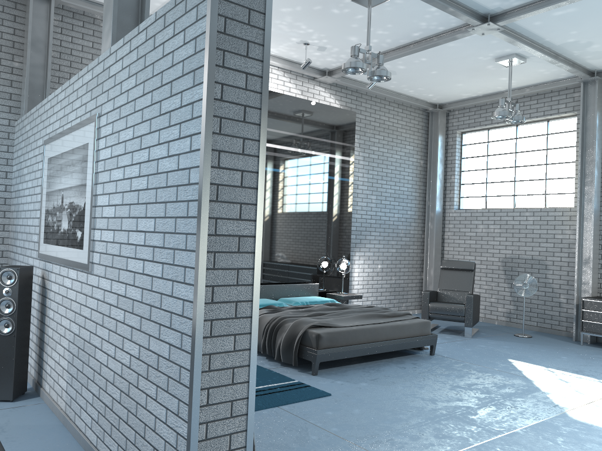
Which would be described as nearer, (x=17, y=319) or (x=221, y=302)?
(x=221, y=302)

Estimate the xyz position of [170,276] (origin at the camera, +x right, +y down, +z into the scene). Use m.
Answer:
(-0.59, 0.23, 2.38)

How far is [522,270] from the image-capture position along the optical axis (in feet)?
28.6

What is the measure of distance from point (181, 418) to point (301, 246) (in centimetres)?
584

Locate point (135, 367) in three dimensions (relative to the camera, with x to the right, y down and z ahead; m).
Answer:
(-0.85, 0.73, 2.66)

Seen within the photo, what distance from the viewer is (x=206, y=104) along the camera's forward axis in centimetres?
217

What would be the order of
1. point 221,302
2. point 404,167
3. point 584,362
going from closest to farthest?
point 221,302
point 584,362
point 404,167

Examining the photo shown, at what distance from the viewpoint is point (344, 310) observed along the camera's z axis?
20.9 ft

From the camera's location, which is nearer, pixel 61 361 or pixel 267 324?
pixel 61 361

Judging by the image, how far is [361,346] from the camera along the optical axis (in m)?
5.54

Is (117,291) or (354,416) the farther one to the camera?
(354,416)

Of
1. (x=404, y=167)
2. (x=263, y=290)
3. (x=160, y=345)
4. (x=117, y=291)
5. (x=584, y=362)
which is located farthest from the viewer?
(x=404, y=167)

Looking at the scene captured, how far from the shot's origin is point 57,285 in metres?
3.97

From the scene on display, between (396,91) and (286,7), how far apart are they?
3.69 m

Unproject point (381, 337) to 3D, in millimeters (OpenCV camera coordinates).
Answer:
(898, 1244, 5792)

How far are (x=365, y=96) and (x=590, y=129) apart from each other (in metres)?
3.53

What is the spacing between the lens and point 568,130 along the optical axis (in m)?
8.42

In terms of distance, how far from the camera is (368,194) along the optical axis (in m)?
9.13

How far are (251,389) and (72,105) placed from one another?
2679mm

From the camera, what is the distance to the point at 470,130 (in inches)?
384

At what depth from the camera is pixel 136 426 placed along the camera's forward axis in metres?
2.62

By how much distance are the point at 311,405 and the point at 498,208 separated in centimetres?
631

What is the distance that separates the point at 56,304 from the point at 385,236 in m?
6.41
